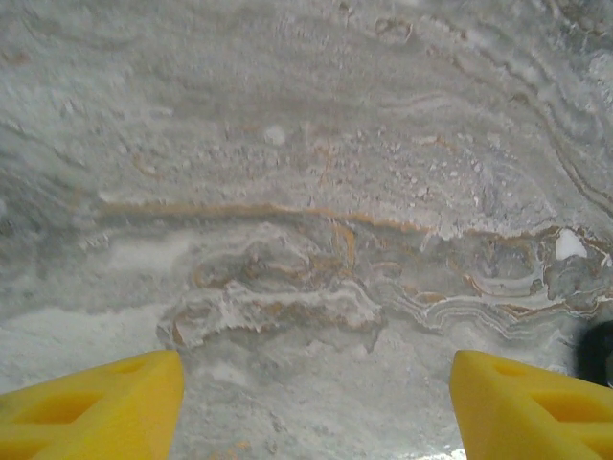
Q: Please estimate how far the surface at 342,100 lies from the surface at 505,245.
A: 0.120 m
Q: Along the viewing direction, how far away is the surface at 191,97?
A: 0.180 m
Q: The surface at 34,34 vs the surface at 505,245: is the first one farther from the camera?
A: No
